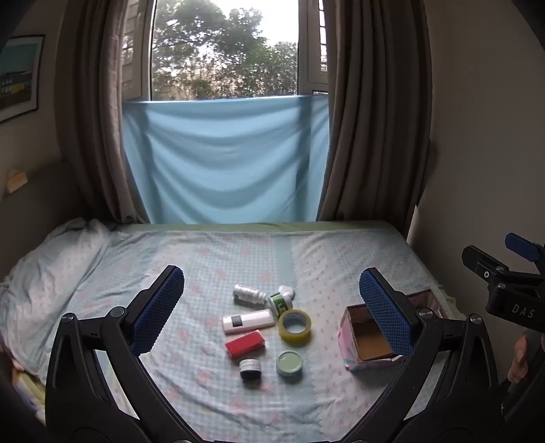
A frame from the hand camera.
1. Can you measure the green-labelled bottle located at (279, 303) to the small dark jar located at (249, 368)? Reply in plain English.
Around 222 mm.
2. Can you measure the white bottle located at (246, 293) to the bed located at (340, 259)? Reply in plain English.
Around 404 mm.
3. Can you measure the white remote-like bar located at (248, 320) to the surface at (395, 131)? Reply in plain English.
Around 1043 mm.
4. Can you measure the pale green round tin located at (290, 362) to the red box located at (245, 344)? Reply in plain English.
Around 131 mm.
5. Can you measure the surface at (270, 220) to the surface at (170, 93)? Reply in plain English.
Around 975 mm.
